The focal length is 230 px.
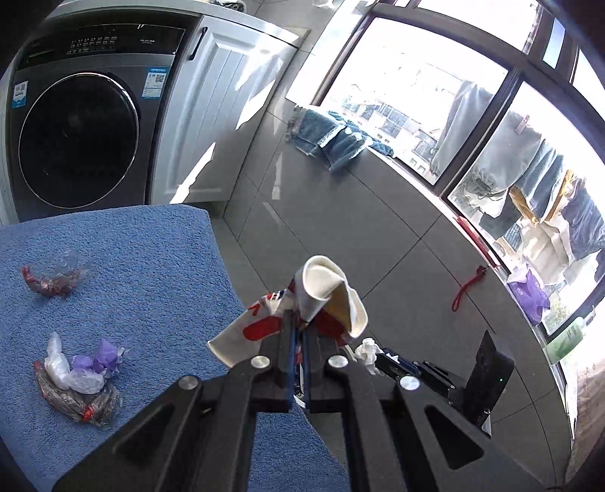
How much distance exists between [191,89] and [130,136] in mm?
257

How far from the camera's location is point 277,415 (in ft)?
0.777

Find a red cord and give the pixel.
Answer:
(477, 277)

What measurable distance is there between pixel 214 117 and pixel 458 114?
93.1 cm

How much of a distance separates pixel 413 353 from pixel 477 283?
270 millimetres

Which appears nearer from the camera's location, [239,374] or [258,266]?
[239,374]

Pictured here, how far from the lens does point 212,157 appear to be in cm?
85.7

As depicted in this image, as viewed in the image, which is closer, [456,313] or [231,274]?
[456,313]

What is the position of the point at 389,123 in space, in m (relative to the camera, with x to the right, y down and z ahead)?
(0.334, -0.485, 0.711)

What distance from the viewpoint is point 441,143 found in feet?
2.301

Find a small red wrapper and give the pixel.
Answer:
(49, 282)

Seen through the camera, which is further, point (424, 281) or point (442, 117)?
point (442, 117)

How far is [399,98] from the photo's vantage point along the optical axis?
0.691 m

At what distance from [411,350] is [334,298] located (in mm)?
593

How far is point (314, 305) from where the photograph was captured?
4.06 inches

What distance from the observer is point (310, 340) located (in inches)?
3.70

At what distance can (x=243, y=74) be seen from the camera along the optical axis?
63.5 centimetres

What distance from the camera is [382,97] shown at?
69.1cm

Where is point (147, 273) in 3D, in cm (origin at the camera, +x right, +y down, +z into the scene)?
(-21.9, 2.7, 28.4)

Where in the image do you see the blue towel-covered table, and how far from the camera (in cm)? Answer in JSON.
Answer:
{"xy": [151, 265], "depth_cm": 29.6}
